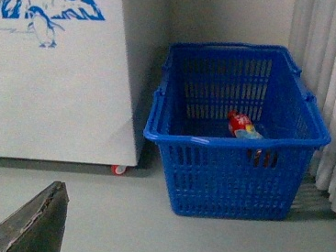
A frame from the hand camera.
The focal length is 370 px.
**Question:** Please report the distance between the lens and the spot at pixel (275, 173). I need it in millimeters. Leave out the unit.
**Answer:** 733

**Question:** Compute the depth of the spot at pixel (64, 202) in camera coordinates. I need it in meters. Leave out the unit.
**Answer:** 0.098

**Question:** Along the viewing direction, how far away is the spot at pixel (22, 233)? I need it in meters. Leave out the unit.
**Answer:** 0.080

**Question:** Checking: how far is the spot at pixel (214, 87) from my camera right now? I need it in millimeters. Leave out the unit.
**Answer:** 1075

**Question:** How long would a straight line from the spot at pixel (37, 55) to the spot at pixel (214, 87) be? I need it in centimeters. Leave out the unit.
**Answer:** 51.7

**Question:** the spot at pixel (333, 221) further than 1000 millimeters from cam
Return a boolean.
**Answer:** false

